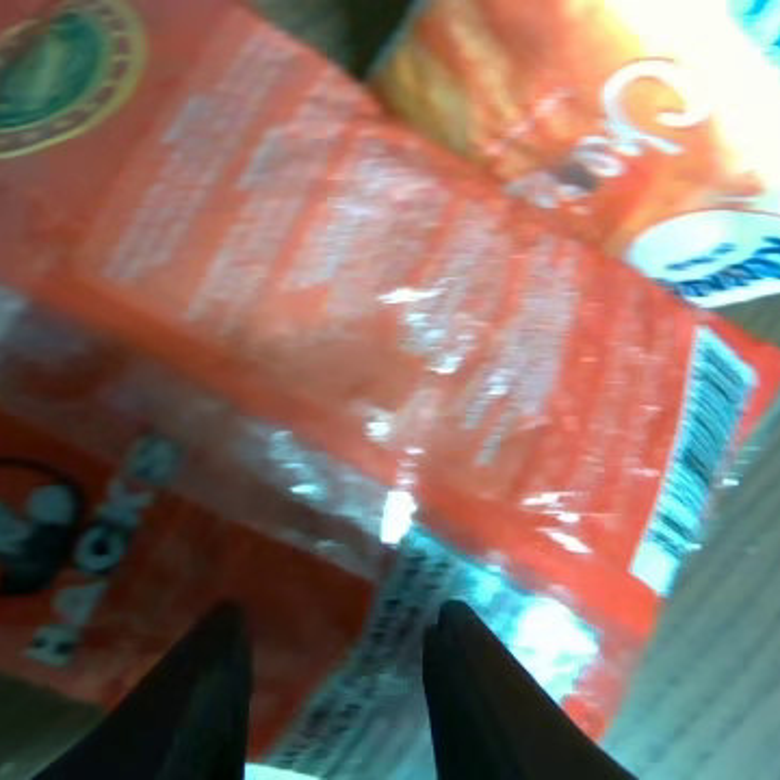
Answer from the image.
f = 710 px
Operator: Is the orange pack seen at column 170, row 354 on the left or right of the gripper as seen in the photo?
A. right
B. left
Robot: B
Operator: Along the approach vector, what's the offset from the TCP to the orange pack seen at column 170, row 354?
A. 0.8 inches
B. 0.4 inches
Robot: B
